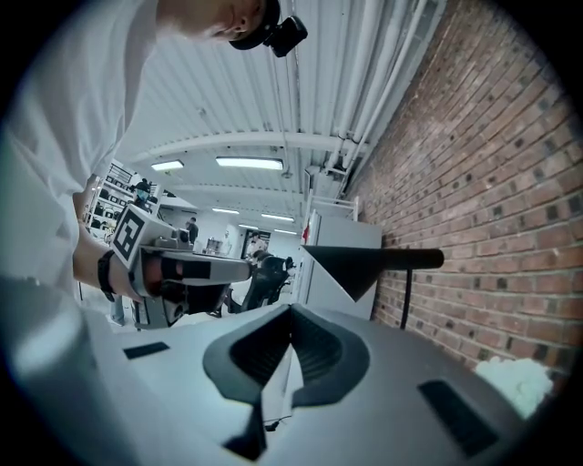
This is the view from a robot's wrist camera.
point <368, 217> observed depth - 1.39 m
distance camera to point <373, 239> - 0.94 m
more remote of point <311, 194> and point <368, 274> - Point <311, 194>
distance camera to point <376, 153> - 1.29 m
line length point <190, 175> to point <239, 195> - 1.62 m
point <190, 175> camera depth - 3.34 m
